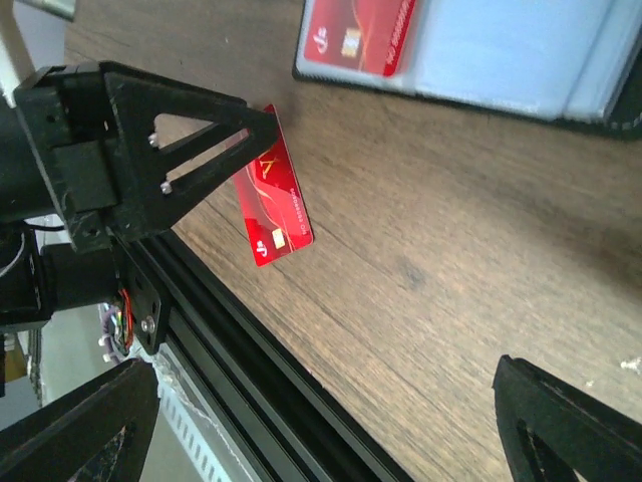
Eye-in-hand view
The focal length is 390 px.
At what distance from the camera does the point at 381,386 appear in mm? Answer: 191
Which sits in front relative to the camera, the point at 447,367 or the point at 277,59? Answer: point at 447,367
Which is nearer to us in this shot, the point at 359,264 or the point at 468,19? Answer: point at 468,19
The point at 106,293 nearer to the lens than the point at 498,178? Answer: no
